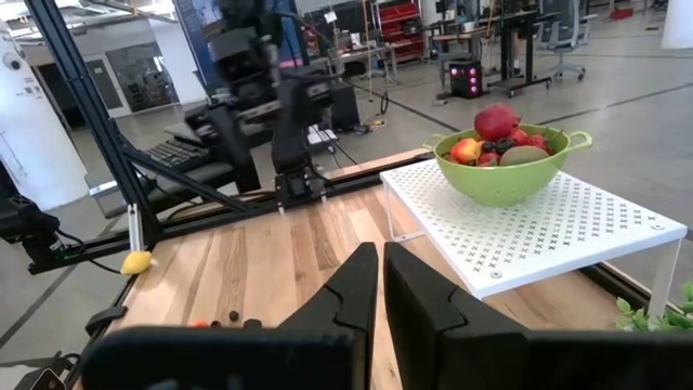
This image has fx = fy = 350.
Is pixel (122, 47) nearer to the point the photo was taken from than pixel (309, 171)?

Nope

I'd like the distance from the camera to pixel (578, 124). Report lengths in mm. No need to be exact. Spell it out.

Three thousand one hundred thirteen millimetres

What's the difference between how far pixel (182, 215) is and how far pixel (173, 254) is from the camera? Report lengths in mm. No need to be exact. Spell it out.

One hundred fifty millimetres

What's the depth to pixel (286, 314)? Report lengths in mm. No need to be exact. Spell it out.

Five hundred thirty-four millimetres

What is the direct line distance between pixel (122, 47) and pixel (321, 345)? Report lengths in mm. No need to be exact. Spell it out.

Five thousand four hundred sixty-one millimetres

